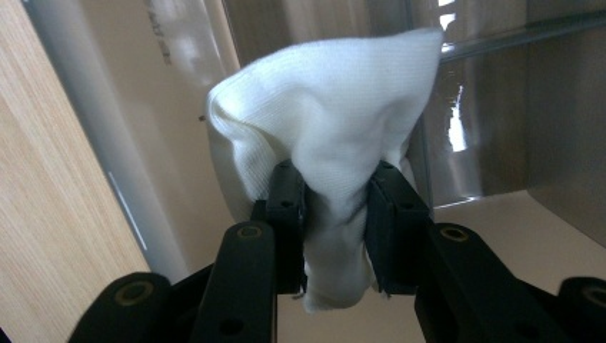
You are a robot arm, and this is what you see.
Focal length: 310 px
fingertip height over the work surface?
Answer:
around 30 mm
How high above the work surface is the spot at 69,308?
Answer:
around 0 mm
